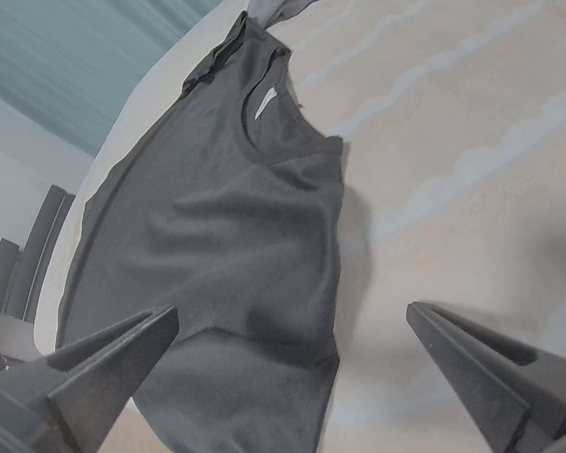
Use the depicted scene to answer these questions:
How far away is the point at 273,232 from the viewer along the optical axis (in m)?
0.158

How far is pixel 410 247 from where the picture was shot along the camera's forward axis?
0.361 feet

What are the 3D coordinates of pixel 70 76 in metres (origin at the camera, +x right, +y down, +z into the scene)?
(-1.742, -1.129, 1.414)

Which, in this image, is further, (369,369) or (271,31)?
(271,31)

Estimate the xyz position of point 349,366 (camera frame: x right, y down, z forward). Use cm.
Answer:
(3.0, 6.5, 10.9)

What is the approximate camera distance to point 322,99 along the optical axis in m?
0.182

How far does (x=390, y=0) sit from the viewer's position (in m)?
0.173

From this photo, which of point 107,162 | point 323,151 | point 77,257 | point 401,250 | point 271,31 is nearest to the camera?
point 401,250

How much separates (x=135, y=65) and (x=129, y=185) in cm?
175.2

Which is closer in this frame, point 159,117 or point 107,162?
point 159,117

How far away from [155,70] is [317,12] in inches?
40.14

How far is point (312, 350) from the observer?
0.119m

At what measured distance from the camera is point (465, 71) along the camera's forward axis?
11.3 cm

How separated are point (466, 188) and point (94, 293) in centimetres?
44.0

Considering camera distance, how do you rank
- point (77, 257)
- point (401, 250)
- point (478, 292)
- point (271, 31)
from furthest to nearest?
point (77, 257) → point (271, 31) → point (401, 250) → point (478, 292)

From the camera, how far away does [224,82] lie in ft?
0.982

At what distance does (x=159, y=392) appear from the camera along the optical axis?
154 millimetres

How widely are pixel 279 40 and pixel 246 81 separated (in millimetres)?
77

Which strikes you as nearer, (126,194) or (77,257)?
(126,194)

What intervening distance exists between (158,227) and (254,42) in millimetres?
277

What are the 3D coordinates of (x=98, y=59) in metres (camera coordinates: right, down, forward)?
(-1.402, -1.184, 1.357)

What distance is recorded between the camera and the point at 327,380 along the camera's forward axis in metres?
0.110

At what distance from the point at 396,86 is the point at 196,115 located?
275mm
